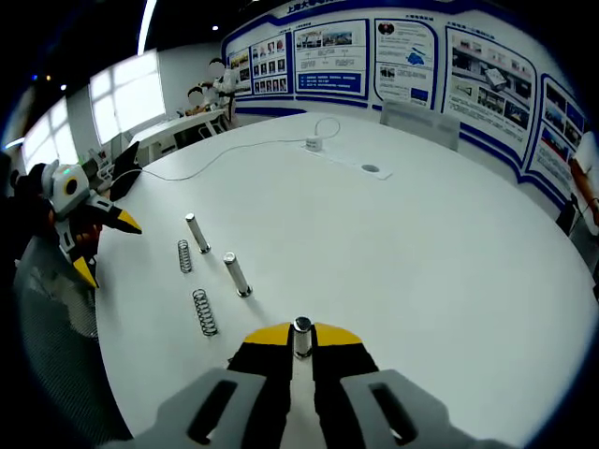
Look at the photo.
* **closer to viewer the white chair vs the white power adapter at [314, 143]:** The white power adapter
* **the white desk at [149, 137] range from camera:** 1.361 metres
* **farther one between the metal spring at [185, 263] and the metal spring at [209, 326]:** The metal spring at [185, 263]
